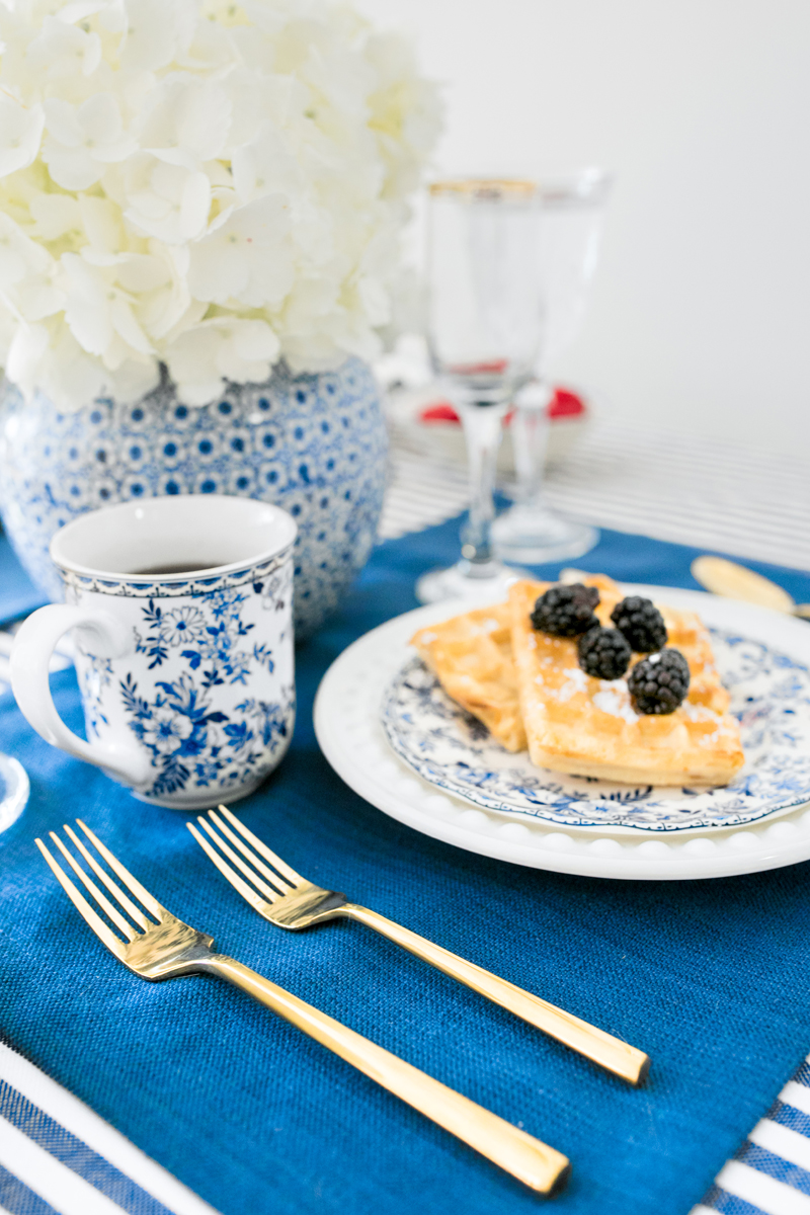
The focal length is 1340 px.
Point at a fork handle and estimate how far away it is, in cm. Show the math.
Pixel: (409, 1081)
Edges: (213, 958), (559, 1180)
Apparent size = √((559 - 213)² + (1180 - 958)²) = 411 px
Real size ≈ 10.9 cm
Depth = focal length × real size / apparent size = 1340 × 10.9 / 411 = 35.5 cm
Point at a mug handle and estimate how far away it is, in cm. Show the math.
Pixel: (41, 689)
Edges: (41, 609), (128, 784)
Apparent size = √((128 - 41)² + (784 - 609)²) = 195 px
Real size ≈ 6.2 cm
Depth = focal length × real size / apparent size = 1340 × 6.2 / 195 = 42.6 cm
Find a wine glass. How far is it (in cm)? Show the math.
Pixel: (481, 345)
Edges: (470, 593), (488, 181)
Apparent size = √((488 - 470)² + (593 - 181)²) = 412 px
Real size ≈ 19.2 cm
Depth = focal length × real size / apparent size = 1340 × 19.2 / 412 = 62.4 cm
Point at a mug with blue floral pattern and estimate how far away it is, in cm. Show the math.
Pixel: (171, 645)
Edges: (166, 803), (176, 497)
Apparent size = √((176 - 166)² + (803 - 497)²) = 306 px
Real size ≈ 10.5 cm
Depth = focal length × real size / apparent size = 1340 × 10.5 / 306 = 46.0 cm
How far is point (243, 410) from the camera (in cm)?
52.6
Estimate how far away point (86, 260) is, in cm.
47.9
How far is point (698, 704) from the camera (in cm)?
48.9
